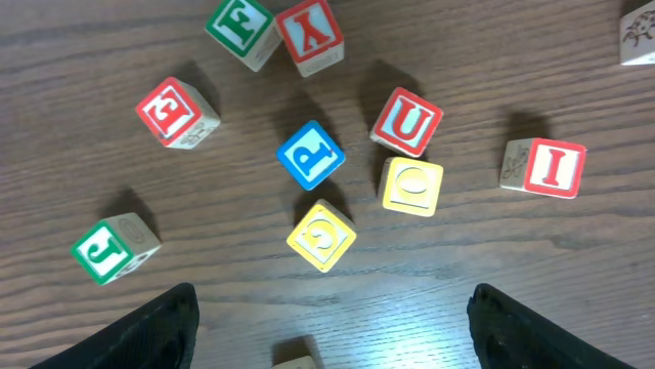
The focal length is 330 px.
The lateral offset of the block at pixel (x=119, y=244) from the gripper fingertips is 4.9 inches to the left.
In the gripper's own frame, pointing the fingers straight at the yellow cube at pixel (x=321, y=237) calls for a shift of 0.2 inches to the left and 1.5 inches down.
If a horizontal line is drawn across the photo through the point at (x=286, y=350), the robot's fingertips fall above it.
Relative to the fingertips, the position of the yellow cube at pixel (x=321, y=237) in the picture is higher.
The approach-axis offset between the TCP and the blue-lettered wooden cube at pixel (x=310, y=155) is 4.2 inches.
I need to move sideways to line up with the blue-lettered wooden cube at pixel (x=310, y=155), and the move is 0.4 inches to the left.
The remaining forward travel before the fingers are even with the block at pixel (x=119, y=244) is 3.6 inches.
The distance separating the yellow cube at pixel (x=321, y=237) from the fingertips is 3.8 inches.
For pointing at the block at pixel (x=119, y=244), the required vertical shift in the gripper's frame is down.
